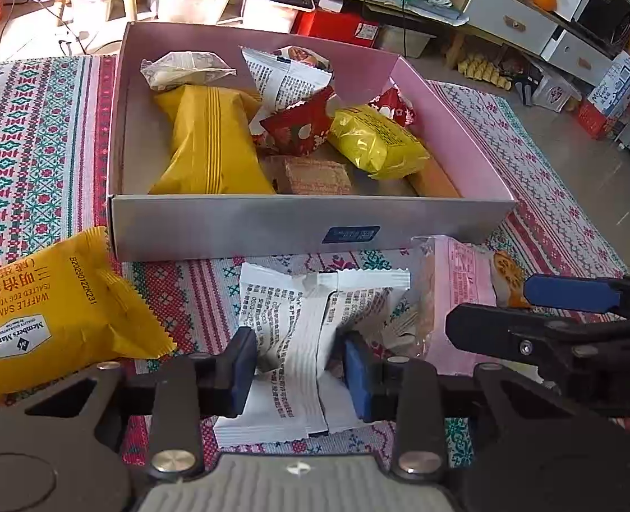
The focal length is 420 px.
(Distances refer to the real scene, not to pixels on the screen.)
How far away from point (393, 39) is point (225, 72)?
3.998 feet

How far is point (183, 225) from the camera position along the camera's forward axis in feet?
0.609

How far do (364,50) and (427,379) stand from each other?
1.101ft

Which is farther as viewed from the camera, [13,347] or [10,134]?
[10,134]

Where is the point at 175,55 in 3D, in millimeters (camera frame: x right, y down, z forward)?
(-82, -118, 218)

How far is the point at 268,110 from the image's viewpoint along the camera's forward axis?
0.961 feet

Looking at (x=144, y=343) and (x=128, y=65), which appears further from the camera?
(x=128, y=65)

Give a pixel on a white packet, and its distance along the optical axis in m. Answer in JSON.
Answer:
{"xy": [306, 337], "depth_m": 0.132}

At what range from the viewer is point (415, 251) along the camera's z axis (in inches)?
10.46

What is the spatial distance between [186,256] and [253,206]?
0.153ft

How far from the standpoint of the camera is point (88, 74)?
280mm

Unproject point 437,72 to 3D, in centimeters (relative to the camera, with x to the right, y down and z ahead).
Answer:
(44.4, -64.8, 134.7)

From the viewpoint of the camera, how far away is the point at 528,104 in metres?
1.519

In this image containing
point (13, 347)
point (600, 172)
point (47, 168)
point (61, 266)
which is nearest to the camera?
point (13, 347)

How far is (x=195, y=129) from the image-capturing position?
0.663 feet

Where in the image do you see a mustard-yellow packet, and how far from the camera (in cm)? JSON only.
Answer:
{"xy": [25, 325], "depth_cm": 12.5}

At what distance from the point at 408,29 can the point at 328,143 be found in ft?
3.814

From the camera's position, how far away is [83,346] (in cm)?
14.1

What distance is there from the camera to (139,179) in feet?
0.754
